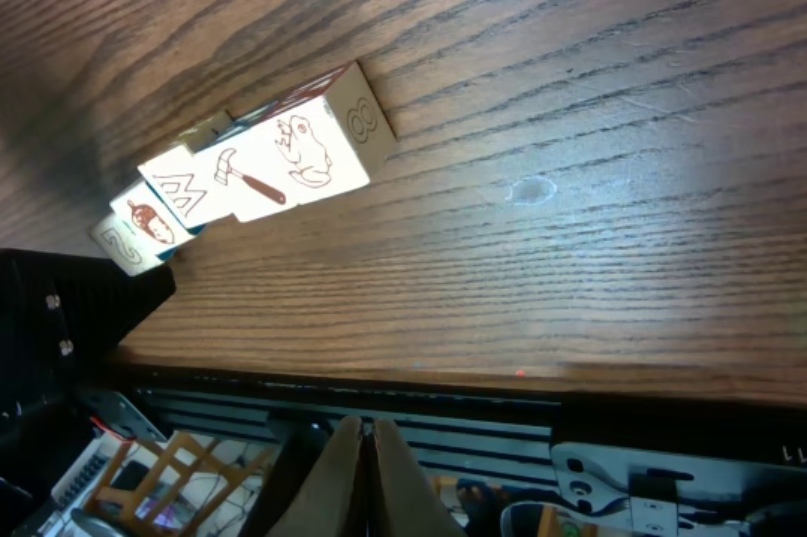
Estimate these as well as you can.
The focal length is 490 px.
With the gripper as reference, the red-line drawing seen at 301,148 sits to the left.
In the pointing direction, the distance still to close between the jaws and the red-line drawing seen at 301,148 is 7.9 centimetres.
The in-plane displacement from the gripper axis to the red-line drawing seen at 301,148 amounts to 2.0 centimetres left and 4.2 centimetres up.
